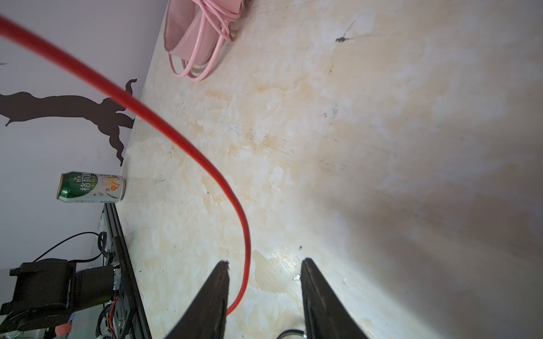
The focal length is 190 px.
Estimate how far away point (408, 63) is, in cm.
12.0
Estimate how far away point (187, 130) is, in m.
0.307
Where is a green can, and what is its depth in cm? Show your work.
Pixel: (82, 186)
Edge pixels: (90, 202), (91, 173)
Apparent span = sqrt((91 - 90)**2 + (202 - 173)**2) = 29 px
Actual span ~ 6.3 cm
Depth = focal length * actual span / apparent span = 190 * 6.3 / 29 = 41.3 cm
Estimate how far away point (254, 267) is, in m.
0.176
